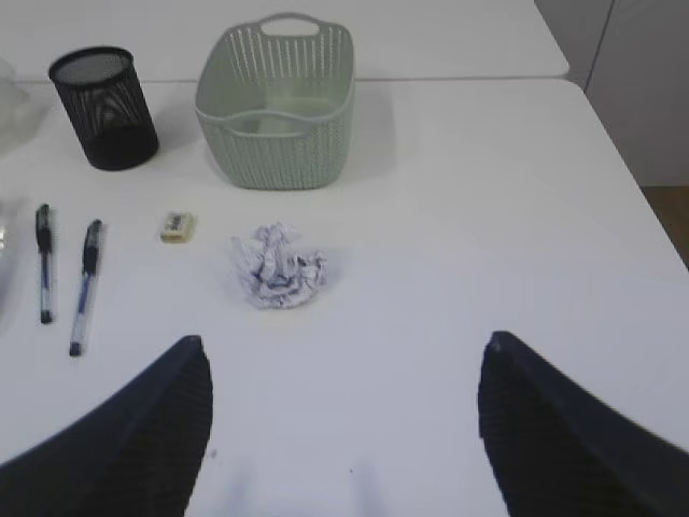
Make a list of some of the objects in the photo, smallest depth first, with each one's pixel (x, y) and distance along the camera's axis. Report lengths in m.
crumpled white paper: [270, 274], 0.420 m
black pen: [92, 246], 0.492 m
black mesh pen holder: [99, 89], 0.517 m
black pen: [43, 222], 0.518 m
clear plastic bag: [11, 211], 0.541 m
green plastic basket: [222, 89], 0.594 m
clear plastic bag: [12, 97], 0.672 m

